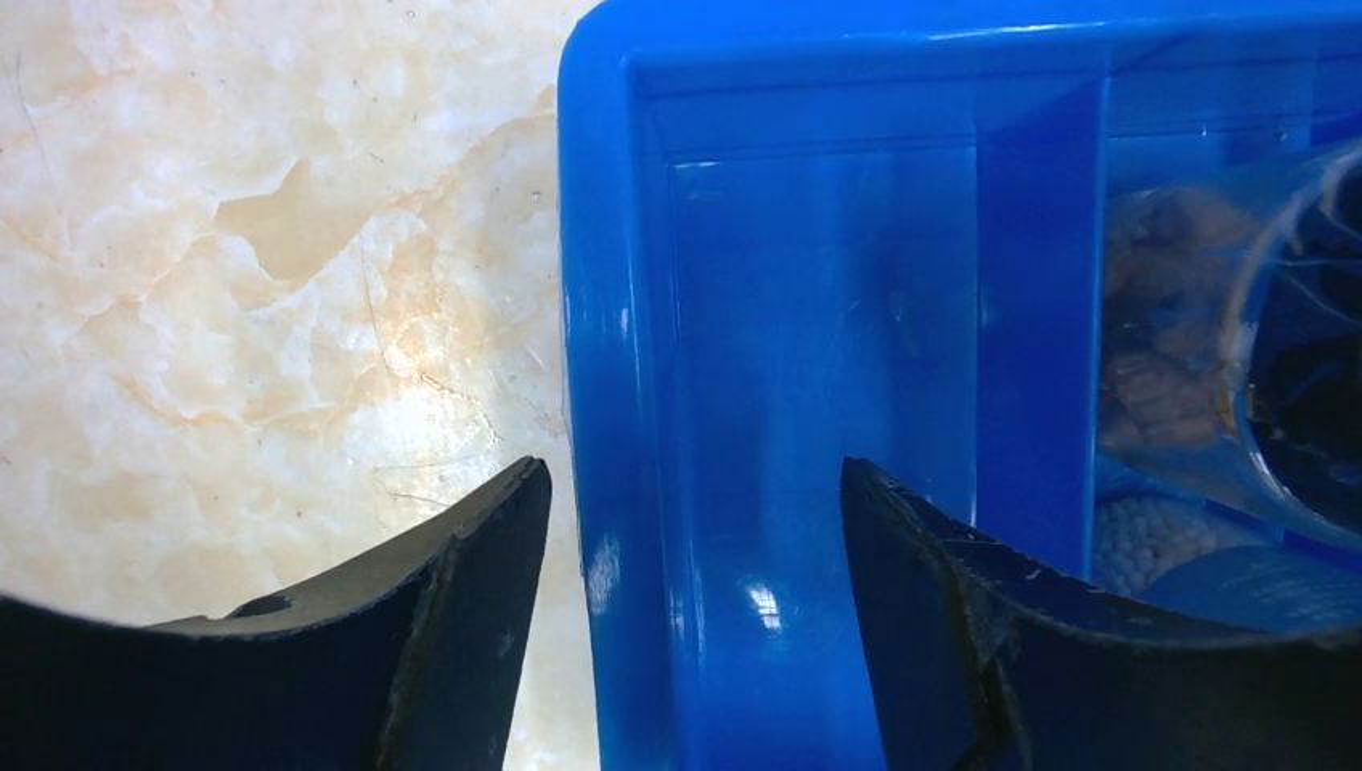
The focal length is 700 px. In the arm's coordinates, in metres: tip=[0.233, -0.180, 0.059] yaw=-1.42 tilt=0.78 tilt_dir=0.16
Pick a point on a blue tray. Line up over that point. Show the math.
Blue tray: pixel (844, 161)
Spot straight below the gripper: (694, 441)
Offset right in the picture ≈ 0.040 m
Offset up in the picture ≈ 0.075 m
Picture right, in the arm's axes = (cos(yaw), sin(yaw)) = (cos(-1.42), sin(-1.42)) = (0.150, -0.989)
Picture up, in the arm's axes = (-sin(yaw), cos(yaw)) = (0.989, 0.150)
Move = offset right × picture right + offset up × picture up = 0.040 × (0.150, -0.989) + 0.075 × (0.989, 0.150) = (0.080, -0.028) m
New position = tip + move = (0.233, -0.180) + (0.080, -0.028) = (0.313, -0.208) m
Length of the move = √(0.080² + (-0.028)²) = 0.085 m
Lined up to begin with (within 0.02 m)? 0.085 ≥ 0.02, so no
